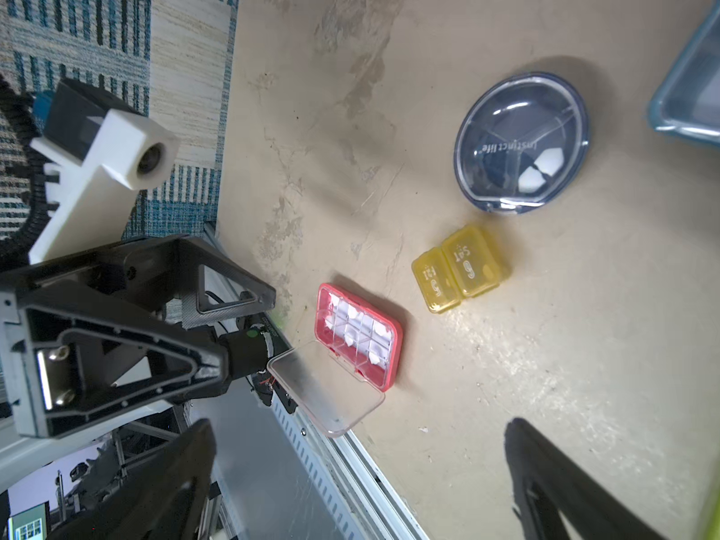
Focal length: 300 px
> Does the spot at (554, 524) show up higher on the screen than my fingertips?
No.
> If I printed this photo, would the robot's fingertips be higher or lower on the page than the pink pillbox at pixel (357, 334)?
Lower.
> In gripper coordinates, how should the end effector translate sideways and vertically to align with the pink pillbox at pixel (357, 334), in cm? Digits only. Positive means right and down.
-0.5, 10.3
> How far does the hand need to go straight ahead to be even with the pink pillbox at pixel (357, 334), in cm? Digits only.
18.0
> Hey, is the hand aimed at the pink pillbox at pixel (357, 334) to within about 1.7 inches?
No.
